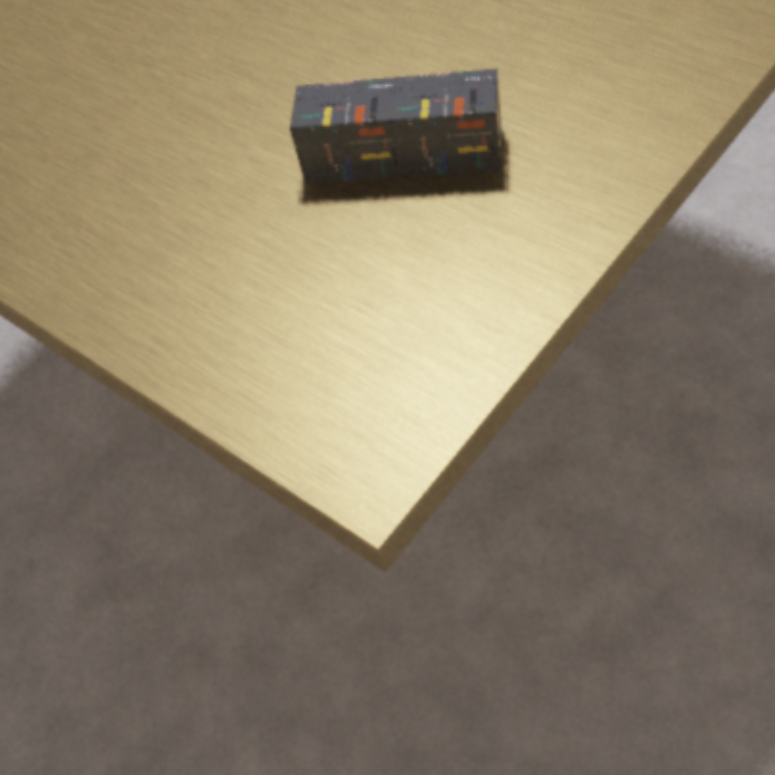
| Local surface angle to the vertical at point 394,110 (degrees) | 88 |
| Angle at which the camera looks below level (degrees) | 55 |
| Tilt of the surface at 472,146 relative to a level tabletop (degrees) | 90 |
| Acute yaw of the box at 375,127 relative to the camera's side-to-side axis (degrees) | 4 |
